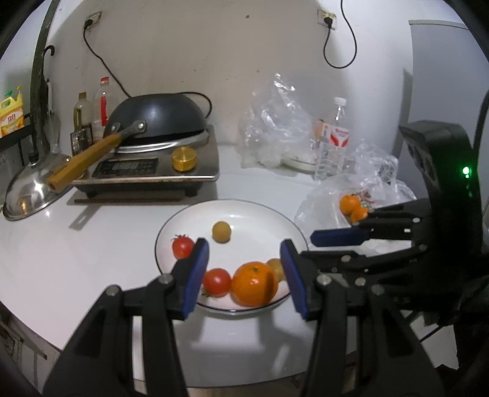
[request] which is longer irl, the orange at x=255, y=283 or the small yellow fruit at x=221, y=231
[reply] orange
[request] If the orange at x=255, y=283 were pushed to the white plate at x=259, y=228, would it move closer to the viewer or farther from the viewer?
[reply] farther
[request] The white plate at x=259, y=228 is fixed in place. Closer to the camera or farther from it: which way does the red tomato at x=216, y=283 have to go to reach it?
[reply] farther
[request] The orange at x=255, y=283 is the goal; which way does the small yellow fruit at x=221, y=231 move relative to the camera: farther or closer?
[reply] closer
